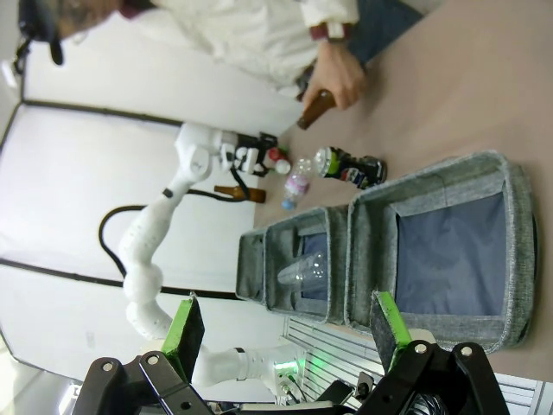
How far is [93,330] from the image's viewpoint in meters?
1.387

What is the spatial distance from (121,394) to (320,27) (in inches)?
23.94

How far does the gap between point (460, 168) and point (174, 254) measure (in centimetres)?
146.2

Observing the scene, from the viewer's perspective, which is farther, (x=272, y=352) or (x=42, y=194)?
(x=42, y=194)

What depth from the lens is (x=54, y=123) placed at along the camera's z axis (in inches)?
58.14

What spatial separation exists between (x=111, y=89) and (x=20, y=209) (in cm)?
84.8

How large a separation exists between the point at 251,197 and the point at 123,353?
3.678ft

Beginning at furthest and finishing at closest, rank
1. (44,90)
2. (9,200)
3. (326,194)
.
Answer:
(44,90) > (9,200) > (326,194)

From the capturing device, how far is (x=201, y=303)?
1.523 metres

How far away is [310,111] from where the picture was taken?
2.008ft

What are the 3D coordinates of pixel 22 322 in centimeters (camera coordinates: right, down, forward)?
(-141.4, 60.5, 124.6)

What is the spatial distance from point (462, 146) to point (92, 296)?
1.656m

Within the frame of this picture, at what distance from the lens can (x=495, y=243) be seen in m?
0.328

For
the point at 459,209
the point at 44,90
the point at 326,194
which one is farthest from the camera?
the point at 44,90

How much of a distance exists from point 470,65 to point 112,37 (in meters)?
1.553

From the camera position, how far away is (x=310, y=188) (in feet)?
2.787

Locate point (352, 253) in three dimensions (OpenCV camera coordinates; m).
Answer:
(0.123, 0.065, 0.497)

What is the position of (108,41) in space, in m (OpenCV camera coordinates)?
(-0.849, -0.869, 1.251)

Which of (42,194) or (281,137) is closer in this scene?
(281,137)

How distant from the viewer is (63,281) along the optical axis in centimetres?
132.8

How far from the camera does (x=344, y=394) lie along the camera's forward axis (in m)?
0.655

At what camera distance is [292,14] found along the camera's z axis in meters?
0.613

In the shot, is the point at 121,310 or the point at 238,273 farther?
the point at 121,310
